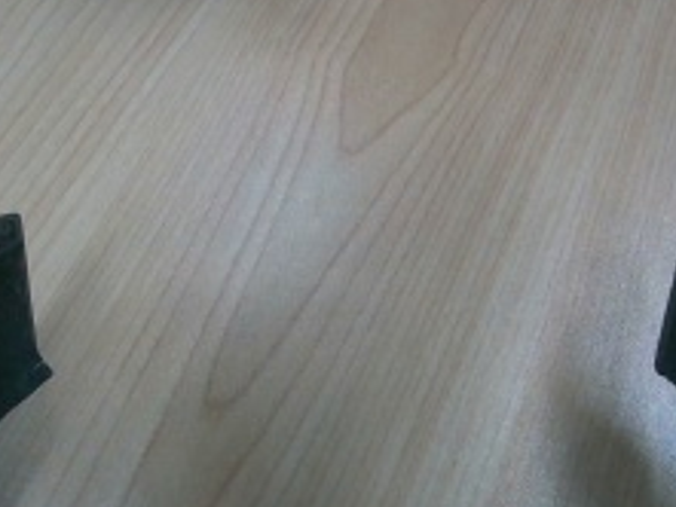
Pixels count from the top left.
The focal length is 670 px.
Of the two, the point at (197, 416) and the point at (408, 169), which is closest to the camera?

the point at (197, 416)

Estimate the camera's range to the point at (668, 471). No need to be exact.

11 centimeters

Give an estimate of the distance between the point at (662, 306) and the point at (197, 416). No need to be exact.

8 centimeters

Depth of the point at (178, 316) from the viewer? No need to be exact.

13 centimeters

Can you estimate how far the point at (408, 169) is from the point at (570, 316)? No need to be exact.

4 centimeters

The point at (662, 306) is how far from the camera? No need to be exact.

12 centimeters

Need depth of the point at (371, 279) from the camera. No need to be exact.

13 centimeters

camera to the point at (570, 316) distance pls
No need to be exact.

12 centimeters

